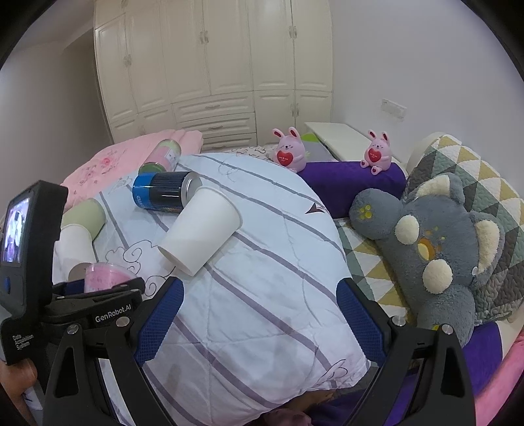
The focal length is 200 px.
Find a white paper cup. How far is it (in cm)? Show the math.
Location: (210, 218)
Edges: (181, 212), (218, 248)
Size in the image = sqrt((218 - 181)**2 + (248 - 212)**2) = 52 px
Real size ~ 5.8 cm
Distance = focal length * real size / size in the image = 200 * 5.8 / 52 = 22.3 cm
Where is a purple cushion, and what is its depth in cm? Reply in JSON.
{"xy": [337, 182], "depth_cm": 64.1}
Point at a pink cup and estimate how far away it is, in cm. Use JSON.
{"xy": [101, 275], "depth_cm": 14.8}
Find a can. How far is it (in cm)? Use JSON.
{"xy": [168, 191], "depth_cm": 27.2}
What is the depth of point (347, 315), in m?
0.093
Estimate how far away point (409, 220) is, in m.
0.481
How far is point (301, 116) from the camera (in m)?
1.770
